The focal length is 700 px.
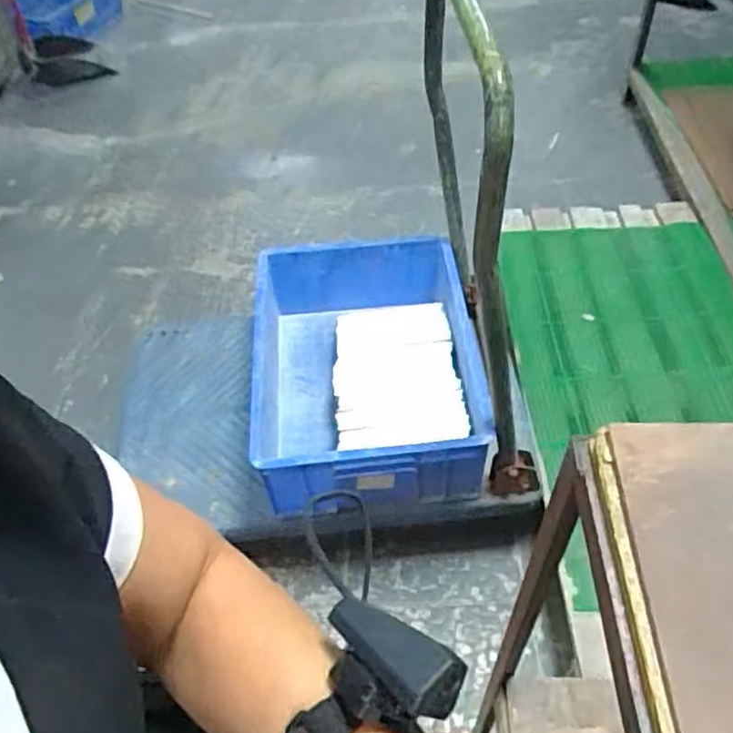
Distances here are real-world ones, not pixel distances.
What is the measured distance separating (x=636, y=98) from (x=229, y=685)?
233.7cm

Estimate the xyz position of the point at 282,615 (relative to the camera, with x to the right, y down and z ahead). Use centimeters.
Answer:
(-4.5, 13.2, 37.2)

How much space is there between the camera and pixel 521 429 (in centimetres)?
118.9

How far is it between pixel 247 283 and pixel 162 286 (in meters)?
0.217

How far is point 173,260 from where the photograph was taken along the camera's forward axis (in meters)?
1.907

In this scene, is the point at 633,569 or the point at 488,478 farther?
the point at 488,478

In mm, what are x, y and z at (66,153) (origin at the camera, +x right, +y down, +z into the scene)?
(-949, -673, 2208)

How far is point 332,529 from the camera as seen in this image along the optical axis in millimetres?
1151

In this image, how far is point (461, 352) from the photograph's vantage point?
1.200 meters

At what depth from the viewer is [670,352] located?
1369 mm

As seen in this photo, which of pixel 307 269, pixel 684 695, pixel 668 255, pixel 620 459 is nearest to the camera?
pixel 684 695

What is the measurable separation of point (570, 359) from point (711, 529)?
97.5 centimetres

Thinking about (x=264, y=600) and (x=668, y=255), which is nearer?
(x=264, y=600)

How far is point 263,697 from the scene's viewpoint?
13.60 inches

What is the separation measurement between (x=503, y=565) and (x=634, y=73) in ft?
6.396

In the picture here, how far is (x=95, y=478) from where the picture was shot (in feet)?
1.059

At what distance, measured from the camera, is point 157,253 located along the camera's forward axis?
6.337ft

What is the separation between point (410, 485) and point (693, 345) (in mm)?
676

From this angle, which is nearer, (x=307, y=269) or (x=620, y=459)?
(x=620, y=459)

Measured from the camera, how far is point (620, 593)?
38.8 cm

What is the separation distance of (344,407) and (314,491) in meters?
0.162

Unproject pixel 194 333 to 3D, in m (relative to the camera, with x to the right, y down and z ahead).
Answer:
(-0.347, -0.066, 1.409)

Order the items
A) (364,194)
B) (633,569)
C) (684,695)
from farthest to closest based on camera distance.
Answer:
(364,194) > (633,569) > (684,695)
